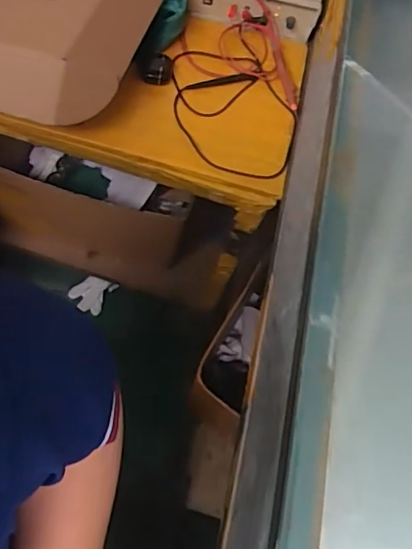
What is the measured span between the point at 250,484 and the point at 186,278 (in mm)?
614

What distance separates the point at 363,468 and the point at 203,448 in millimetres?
319

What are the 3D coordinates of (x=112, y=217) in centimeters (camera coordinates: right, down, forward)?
(-16.9, -10.5, 89.4)

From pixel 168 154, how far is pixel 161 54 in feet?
0.552

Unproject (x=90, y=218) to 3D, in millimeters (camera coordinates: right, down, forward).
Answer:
(-213, -106, 910)

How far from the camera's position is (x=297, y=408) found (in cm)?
36.9

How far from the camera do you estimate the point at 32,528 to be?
1.122 ft

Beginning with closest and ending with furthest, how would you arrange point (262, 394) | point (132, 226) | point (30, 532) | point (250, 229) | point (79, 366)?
1. point (79, 366)
2. point (30, 532)
3. point (262, 394)
4. point (250, 229)
5. point (132, 226)

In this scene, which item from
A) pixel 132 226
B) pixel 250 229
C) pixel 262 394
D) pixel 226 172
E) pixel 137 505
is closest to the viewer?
pixel 262 394

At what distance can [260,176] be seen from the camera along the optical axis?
2.134 feet

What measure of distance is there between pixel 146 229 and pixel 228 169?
301mm

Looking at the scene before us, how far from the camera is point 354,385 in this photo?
2.381 feet

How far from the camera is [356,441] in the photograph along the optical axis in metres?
0.726

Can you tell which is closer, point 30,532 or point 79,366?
point 79,366

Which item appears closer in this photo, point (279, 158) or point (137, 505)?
point (279, 158)

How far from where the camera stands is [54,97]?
1.787ft

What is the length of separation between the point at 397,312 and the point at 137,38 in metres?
0.474

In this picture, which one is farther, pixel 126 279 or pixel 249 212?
pixel 126 279

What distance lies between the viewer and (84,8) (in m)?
0.555

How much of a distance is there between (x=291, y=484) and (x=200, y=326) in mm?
700

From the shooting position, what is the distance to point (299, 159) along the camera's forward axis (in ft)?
2.090

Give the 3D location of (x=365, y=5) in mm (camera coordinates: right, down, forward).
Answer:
(189, -319, 571)

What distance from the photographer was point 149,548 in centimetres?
99.0
